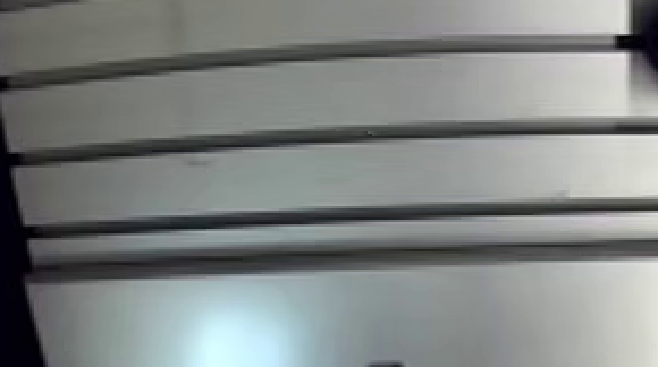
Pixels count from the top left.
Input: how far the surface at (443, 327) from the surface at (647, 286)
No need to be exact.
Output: 13 centimeters
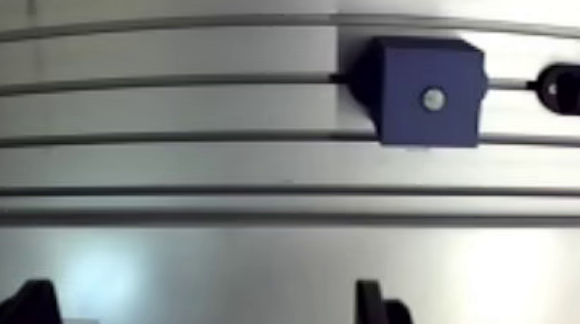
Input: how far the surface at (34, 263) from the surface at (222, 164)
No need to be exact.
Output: 21 centimeters
